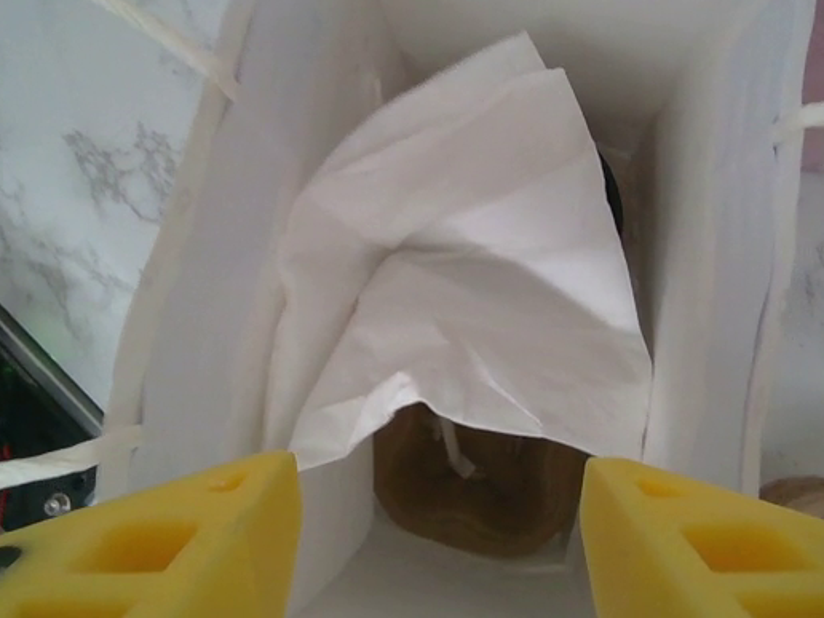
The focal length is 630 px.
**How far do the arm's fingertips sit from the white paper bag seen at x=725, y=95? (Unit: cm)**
12.2 centimeters

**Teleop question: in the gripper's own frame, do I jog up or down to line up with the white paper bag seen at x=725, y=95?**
up

